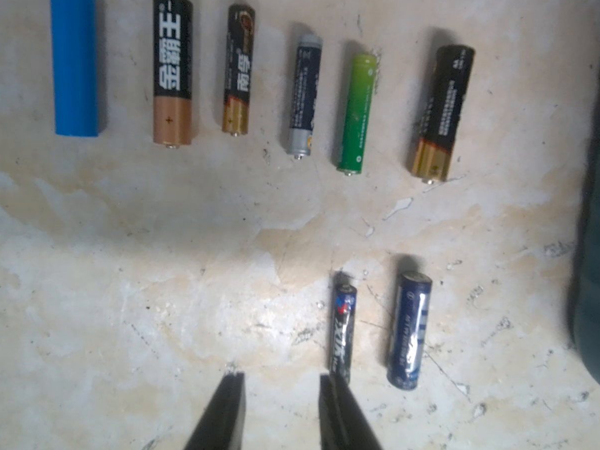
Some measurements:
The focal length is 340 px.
does the spot at pixel (499,288) exceed 98 mm in distance from the camera
Reply YES or NO.
YES
Measure how much further back the spot at pixel (313,319) is relative to the spot at pixel (170,26). Roughly is fine.
Depth-wise, the spot at pixel (313,319) exceeds the spot at pixel (170,26) by 45 mm.
The spot at pixel (289,127): less than 64 mm from camera? Reply YES or NO.
NO
